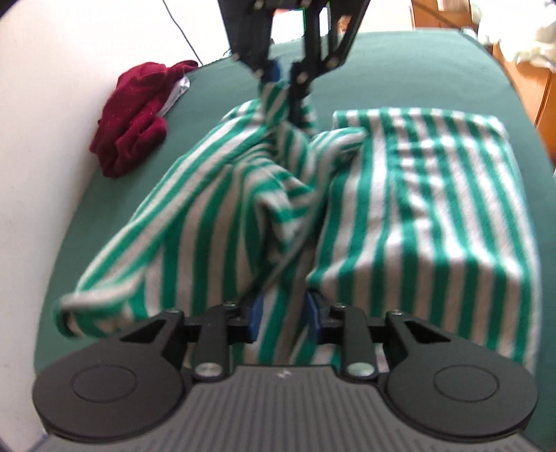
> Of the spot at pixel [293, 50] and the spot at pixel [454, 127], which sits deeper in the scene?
The spot at pixel [293, 50]
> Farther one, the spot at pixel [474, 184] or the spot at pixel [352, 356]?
The spot at pixel [474, 184]
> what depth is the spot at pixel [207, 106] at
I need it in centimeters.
36.9 cm
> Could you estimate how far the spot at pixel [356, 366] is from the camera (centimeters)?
6.0 cm
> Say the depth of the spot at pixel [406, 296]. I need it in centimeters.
12.8 cm
